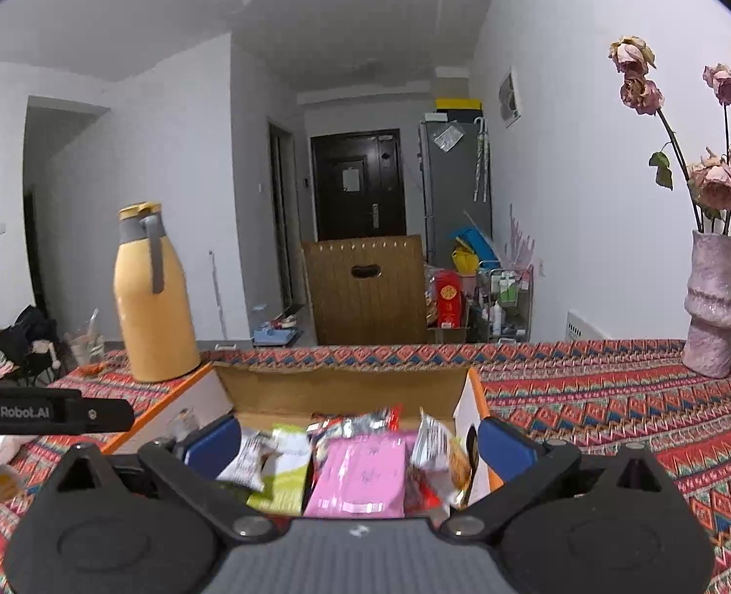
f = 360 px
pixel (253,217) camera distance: 2.98 m.
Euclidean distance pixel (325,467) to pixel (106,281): 3.60 m.
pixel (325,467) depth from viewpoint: 0.24 m.
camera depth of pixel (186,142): 2.52 m.
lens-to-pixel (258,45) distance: 2.68 m.
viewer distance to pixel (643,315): 0.82 m.
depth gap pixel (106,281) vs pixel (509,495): 2.80 m.
